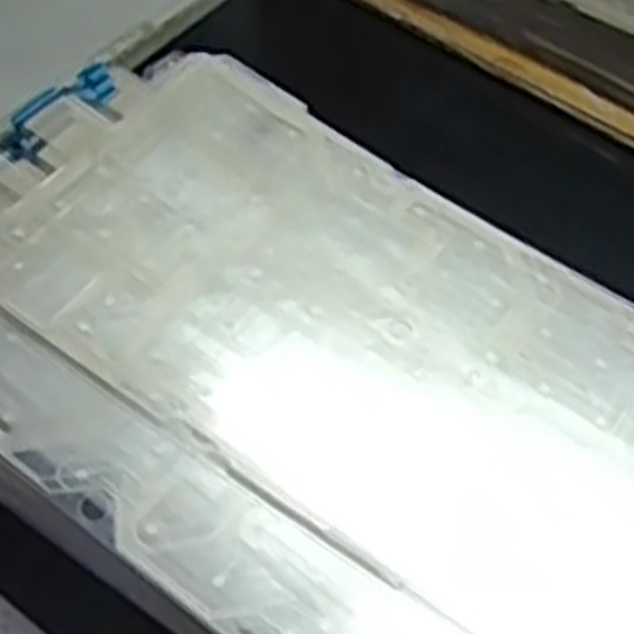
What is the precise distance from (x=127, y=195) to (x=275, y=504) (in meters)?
0.121

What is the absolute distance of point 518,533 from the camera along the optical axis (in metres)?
0.323

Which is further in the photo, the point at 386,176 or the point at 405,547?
the point at 386,176

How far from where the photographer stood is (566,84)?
530mm

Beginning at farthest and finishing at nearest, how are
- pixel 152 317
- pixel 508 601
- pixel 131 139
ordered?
pixel 131 139, pixel 152 317, pixel 508 601

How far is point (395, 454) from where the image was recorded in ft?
1.099

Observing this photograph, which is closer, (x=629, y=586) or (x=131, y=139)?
(x=629, y=586)

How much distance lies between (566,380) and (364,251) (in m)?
0.078

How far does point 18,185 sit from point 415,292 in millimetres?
135

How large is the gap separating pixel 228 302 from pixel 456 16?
0.257 metres

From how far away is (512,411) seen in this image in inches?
13.59

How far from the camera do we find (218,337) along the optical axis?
1.167 feet

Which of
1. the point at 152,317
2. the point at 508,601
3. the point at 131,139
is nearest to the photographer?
the point at 508,601

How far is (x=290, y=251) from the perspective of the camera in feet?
1.237

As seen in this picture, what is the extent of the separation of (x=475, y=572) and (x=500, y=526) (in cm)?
1.5

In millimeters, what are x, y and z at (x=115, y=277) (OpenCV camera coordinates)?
(-63, -13, 365)

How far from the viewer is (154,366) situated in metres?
0.349

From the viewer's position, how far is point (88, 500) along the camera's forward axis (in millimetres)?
323

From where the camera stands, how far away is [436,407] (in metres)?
0.344

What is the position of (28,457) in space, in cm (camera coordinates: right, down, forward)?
(-8.1, 3.9, 33.4)

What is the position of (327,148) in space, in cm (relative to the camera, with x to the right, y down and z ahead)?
(0.4, -6.0, 40.5)

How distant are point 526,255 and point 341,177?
0.227 feet
